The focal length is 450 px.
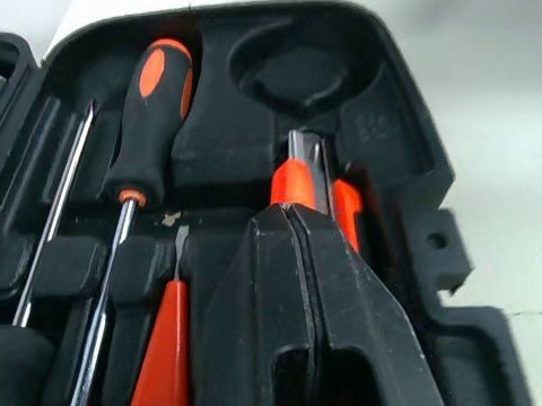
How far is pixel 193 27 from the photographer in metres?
0.190

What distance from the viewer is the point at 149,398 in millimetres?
100

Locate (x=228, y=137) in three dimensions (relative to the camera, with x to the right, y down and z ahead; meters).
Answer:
(-0.014, -0.022, 0.149)

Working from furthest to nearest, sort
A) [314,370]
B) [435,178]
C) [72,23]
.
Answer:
[72,23] > [435,178] > [314,370]

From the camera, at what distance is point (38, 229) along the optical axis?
0.469 ft

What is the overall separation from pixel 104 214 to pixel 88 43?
86 mm

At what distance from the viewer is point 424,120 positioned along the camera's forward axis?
0.460ft

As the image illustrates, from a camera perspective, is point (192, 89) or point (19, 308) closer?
point (19, 308)

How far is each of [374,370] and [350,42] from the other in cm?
15.0

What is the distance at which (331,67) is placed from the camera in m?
0.174

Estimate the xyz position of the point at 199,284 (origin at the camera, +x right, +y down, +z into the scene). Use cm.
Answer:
(-1.9, 2.1, 11.7)

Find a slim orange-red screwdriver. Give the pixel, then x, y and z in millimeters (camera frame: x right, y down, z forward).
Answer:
[160,374], at (-25, 40, 103)

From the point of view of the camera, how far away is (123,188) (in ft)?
0.465

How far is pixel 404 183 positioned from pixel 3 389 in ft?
0.381

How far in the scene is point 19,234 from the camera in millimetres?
134

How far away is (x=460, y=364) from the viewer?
10.1 centimetres

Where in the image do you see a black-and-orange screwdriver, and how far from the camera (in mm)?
(156, 104), 161 mm

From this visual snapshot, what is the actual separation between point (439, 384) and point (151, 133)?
11.3 centimetres

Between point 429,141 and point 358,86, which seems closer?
point 429,141
